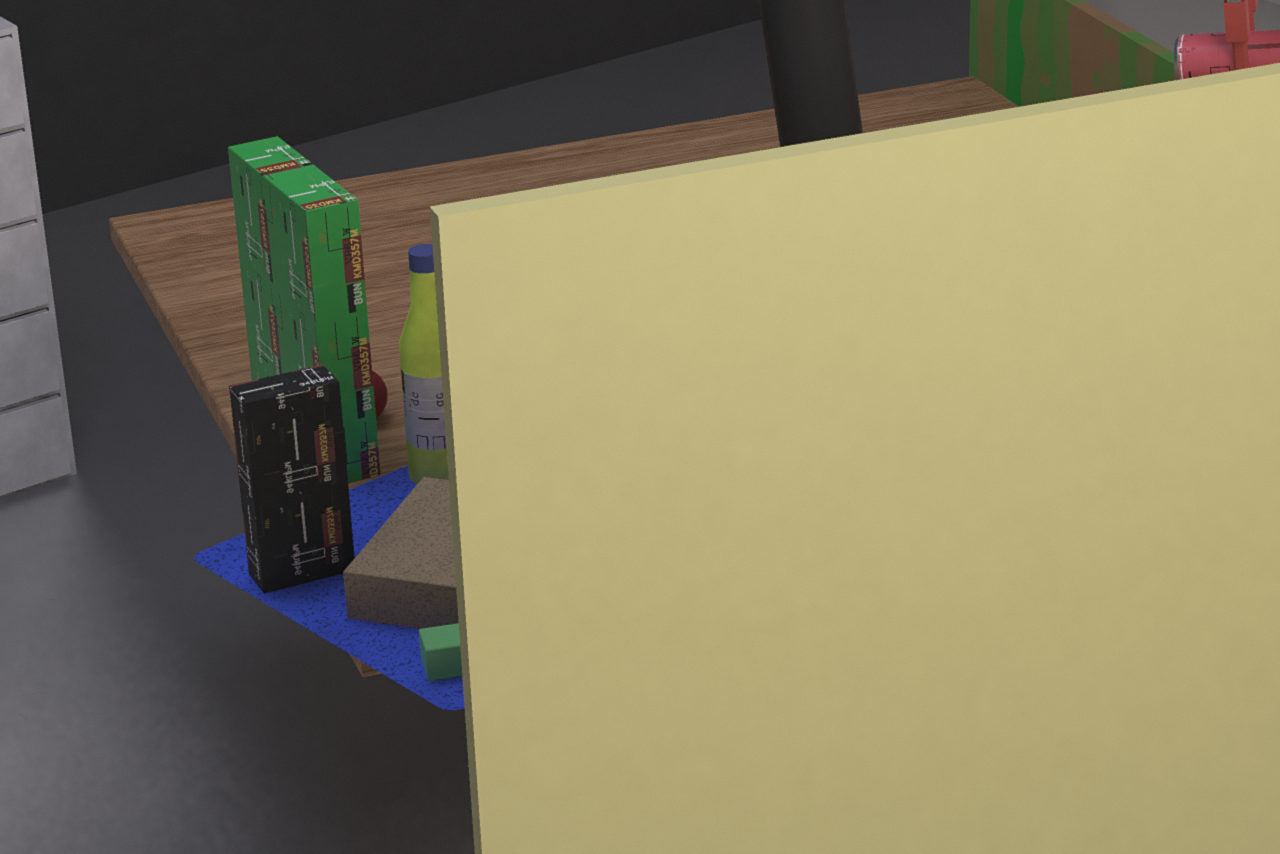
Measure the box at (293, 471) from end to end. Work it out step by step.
Real size ~ 19.5 cm
Edge pixels: (283, 373), (305, 582)
Size in the image = sqrt((305 - 283)**2 + (582 - 373)**2) = 210 px
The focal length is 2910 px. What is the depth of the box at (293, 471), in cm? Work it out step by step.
Distance from the camera = focal length * real size / size in the image = 2910 * 19.5 / 210 = 270.2 cm
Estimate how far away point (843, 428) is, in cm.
212.2
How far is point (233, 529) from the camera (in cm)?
419.2
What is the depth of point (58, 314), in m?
4.903
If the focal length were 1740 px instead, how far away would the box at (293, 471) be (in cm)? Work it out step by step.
Distance from the camera = focal length * real size / size in the image = 1740 * 19.5 / 210 = 161.6 cm
